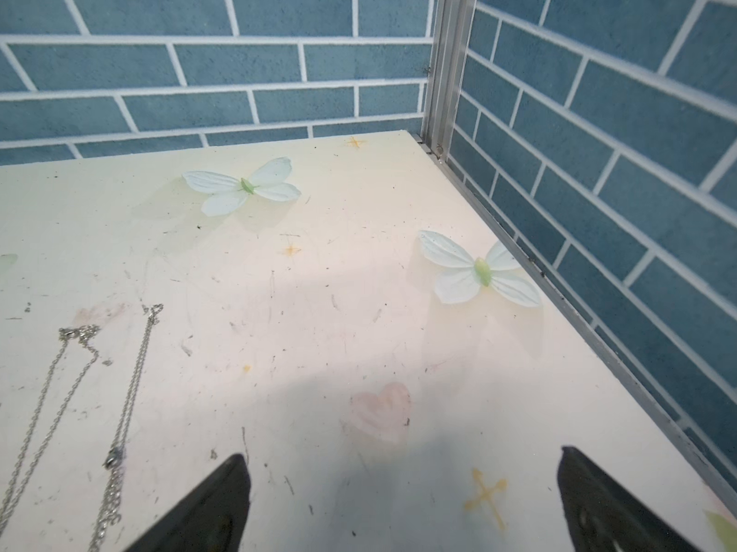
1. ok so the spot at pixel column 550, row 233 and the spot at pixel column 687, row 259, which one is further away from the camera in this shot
spot at pixel column 550, row 233
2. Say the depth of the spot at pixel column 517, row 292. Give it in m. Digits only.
0.252
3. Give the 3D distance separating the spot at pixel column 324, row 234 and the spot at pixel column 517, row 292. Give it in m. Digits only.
0.177
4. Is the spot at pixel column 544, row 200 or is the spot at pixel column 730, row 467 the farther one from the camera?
spot at pixel column 544, row 200
